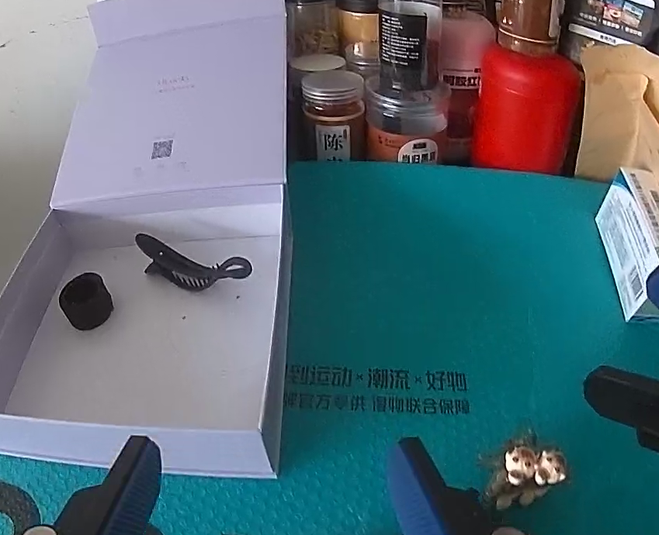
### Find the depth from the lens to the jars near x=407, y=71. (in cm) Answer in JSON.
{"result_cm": 43.2}

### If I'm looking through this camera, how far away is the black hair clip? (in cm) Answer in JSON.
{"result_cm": 38.5}

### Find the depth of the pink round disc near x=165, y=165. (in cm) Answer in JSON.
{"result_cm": null}

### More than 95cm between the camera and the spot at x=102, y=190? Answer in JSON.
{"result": false}

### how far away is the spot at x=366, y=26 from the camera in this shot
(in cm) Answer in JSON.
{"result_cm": 51.4}

